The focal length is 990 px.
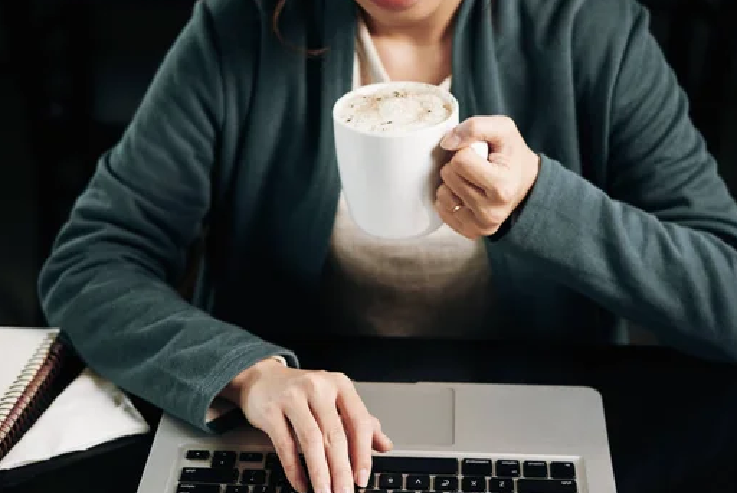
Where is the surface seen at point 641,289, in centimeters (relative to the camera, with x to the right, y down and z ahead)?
(28, 4, 102)

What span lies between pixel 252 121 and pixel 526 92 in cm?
33

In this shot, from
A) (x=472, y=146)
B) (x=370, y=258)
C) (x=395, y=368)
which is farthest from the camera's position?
(x=370, y=258)

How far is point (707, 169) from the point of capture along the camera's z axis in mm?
1111

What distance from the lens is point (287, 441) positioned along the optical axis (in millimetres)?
863

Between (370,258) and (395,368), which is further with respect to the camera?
(370,258)

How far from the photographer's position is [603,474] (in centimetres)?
87

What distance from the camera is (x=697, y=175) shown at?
1.10m

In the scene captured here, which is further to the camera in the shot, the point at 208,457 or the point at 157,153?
the point at 157,153

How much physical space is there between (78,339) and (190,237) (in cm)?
23

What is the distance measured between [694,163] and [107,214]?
66cm

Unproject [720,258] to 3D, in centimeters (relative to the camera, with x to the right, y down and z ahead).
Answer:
(37, 1, 105)

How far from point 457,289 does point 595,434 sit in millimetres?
380

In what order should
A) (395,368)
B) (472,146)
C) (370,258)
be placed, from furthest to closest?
(370,258), (395,368), (472,146)

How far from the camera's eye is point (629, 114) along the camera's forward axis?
1.13 m

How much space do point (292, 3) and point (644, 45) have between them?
0.42 metres

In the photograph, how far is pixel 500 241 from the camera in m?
0.98

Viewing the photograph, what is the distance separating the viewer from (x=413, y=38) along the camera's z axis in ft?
3.92

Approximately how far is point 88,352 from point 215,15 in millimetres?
428

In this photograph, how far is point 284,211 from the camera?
48.4 inches

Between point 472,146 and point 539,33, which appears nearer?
point 472,146

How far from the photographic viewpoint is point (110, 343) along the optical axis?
3.26 ft

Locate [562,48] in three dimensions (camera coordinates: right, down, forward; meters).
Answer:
(0.22, -0.23, 1.15)
